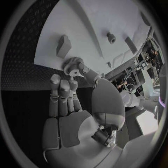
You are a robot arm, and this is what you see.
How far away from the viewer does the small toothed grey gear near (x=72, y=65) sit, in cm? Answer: ~11.2 cm
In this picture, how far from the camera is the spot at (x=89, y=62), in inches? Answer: ~5.7 in
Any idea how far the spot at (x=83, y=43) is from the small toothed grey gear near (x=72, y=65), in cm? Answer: ~4.9 cm
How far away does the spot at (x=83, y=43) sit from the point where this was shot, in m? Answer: ~0.080 m
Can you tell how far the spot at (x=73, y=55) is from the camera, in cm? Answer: ~10.1 cm
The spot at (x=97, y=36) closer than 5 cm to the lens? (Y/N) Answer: N
